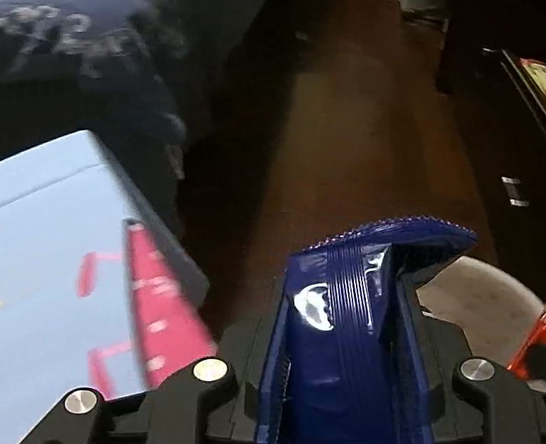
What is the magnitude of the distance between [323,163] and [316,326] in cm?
101.9

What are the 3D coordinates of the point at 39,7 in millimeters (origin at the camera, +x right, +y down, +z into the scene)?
(-309, -257, 446)

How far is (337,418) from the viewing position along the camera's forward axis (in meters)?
0.088

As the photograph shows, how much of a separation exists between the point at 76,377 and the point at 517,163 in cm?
81.8

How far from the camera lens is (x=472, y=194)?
3.286ft

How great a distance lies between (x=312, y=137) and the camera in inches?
46.13

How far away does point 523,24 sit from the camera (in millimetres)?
751

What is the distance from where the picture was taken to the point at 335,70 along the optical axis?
57.28 inches

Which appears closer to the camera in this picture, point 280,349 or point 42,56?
point 280,349

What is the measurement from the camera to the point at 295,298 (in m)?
0.105

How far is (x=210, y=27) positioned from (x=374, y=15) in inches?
54.90

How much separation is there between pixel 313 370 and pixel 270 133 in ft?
3.667

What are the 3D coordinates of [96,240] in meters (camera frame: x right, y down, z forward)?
(-0.111, 0.014, 0.256)

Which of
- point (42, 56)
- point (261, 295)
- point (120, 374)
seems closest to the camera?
point (120, 374)

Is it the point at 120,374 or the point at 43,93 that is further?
the point at 43,93

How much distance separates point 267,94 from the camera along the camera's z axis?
1325 mm

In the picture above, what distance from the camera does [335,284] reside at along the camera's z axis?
0.341 ft

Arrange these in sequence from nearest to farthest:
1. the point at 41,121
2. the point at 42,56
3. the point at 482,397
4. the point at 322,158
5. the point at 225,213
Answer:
the point at 482,397 < the point at 42,56 < the point at 41,121 < the point at 225,213 < the point at 322,158

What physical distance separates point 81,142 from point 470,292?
1.160 ft

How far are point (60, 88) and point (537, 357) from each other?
55.1 centimetres

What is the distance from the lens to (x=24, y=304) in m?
0.221

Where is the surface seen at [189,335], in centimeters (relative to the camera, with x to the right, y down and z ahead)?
(-4.3, 5.8, 21.3)

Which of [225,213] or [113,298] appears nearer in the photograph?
[113,298]
